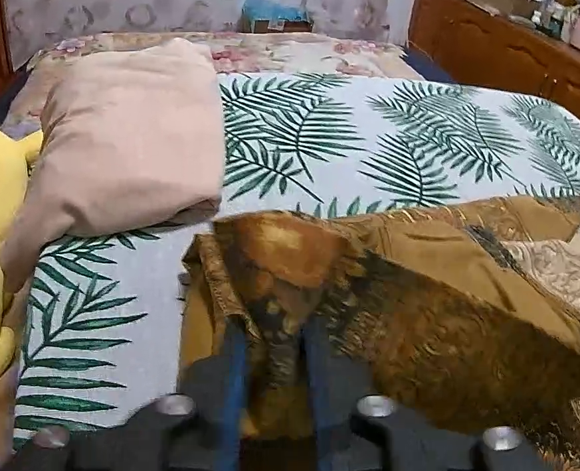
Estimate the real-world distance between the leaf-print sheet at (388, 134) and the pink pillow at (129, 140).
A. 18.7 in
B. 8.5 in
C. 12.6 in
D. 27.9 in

B

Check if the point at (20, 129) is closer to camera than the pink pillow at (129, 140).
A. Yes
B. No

B

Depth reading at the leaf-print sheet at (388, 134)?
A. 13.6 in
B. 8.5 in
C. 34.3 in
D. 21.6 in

A

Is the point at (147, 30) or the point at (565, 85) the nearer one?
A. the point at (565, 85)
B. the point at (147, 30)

A

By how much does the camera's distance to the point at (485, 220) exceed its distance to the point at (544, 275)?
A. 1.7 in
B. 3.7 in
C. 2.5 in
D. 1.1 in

A

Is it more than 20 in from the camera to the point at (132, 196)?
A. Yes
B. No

B

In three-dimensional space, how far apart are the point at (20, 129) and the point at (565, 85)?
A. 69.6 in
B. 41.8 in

A

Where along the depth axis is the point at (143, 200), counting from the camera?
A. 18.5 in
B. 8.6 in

B

